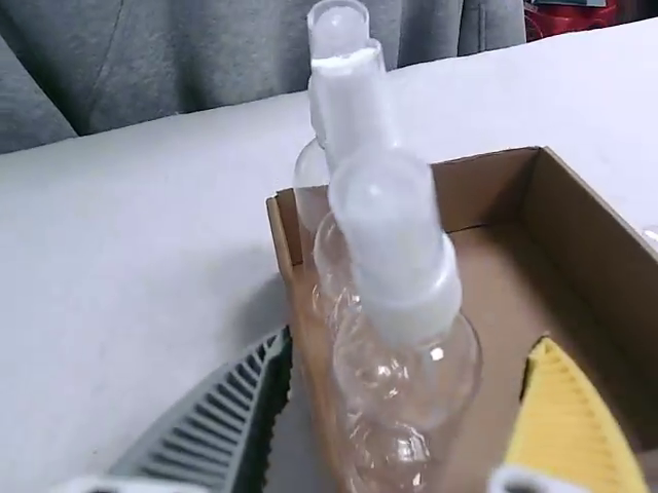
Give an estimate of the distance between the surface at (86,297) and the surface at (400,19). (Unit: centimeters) 33.0
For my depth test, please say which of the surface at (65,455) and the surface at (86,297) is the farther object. surface at (86,297)
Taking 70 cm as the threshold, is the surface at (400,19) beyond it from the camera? No.
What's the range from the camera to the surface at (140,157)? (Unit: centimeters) 33.8
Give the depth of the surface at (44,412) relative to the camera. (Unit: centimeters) 20.5
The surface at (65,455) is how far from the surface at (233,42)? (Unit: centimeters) 29.8
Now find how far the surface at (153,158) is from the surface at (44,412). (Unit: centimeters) 19.1
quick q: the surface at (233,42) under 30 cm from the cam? No.
